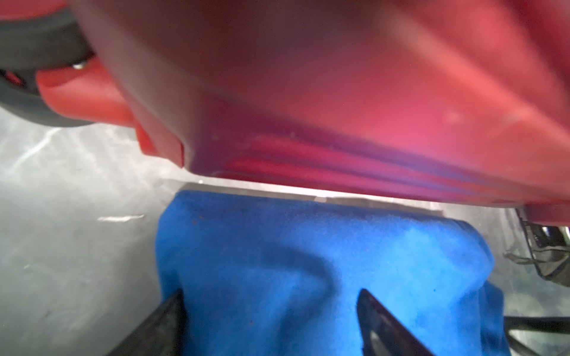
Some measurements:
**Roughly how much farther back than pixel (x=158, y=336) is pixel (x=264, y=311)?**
Just about 3.0cm.

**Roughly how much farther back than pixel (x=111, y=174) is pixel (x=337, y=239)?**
Just about 2.7cm.

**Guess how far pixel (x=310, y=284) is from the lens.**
About 10.9cm.

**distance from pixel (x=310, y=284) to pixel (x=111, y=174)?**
11.3cm or so.

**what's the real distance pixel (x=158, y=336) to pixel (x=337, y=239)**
It comes to 9.7cm.

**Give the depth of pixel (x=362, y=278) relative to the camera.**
I'd estimate 12.3cm.

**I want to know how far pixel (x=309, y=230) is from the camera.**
11.6cm, roughly.

